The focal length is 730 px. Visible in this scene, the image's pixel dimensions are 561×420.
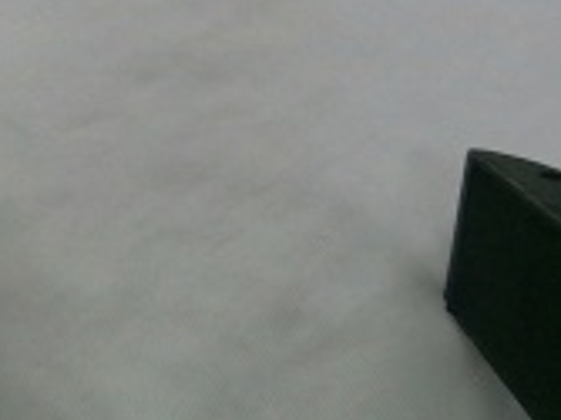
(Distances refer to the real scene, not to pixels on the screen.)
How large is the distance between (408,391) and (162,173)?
4.5cm

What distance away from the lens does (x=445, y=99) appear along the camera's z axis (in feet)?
0.41

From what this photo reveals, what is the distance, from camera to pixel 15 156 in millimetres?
106

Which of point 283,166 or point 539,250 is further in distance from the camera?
point 283,166

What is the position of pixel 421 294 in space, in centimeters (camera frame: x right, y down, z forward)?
(1.7, 1.1, 10.0)

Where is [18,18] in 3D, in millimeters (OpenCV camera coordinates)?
(-44, -33, 116)

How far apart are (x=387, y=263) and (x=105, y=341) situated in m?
0.04

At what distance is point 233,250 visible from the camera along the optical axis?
0.11 meters

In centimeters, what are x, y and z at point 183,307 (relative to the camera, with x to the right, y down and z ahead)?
(-1.4, 1.3, 10.0)

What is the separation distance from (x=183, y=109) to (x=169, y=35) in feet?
0.05

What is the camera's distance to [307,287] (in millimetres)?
105

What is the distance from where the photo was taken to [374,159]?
0.381 ft

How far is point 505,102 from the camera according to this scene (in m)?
0.12

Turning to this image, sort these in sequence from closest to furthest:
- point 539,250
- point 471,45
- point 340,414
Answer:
1. point 539,250
2. point 340,414
3. point 471,45

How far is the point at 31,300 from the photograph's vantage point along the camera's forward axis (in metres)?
0.10

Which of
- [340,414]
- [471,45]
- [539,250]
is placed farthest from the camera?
[471,45]

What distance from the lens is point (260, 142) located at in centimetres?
11.4

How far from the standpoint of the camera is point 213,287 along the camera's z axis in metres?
0.10

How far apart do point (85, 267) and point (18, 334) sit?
0.043 ft

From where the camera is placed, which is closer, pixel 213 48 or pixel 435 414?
pixel 435 414

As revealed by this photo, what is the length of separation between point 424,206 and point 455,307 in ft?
0.07

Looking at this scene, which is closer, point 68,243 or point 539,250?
point 539,250

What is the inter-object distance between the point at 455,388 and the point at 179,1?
0.244 ft
